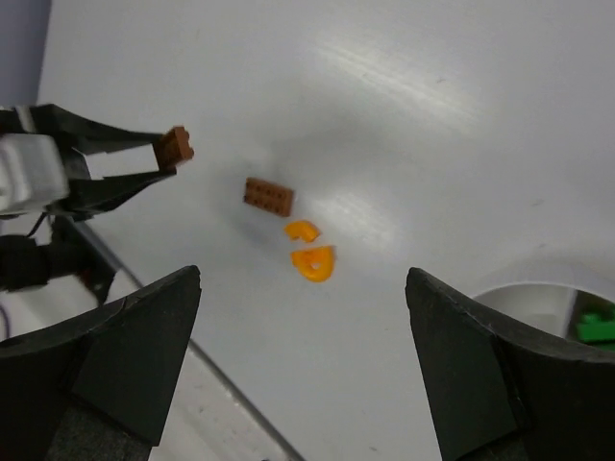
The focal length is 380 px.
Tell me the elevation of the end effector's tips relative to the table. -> about 23.5 cm
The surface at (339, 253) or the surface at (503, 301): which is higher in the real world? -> the surface at (503, 301)
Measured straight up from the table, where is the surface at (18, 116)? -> about 22.6 cm
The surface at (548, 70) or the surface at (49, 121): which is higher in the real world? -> the surface at (49, 121)
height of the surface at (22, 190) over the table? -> about 25.3 cm
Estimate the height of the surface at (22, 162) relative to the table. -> about 25.1 cm
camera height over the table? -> about 35.7 cm
